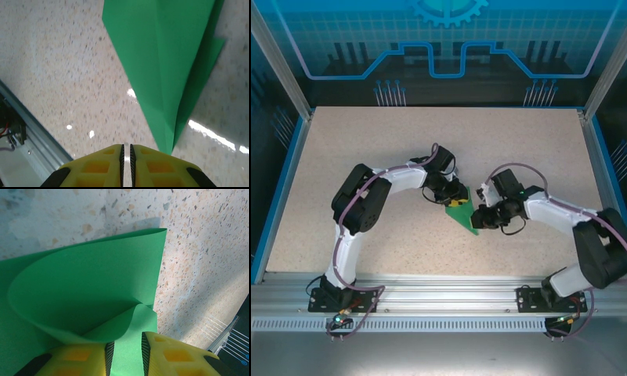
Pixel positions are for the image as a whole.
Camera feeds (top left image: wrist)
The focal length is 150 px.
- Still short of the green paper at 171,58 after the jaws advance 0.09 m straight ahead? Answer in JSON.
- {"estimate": false}
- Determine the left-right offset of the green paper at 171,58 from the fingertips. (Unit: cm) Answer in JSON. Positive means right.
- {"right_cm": 3.2}
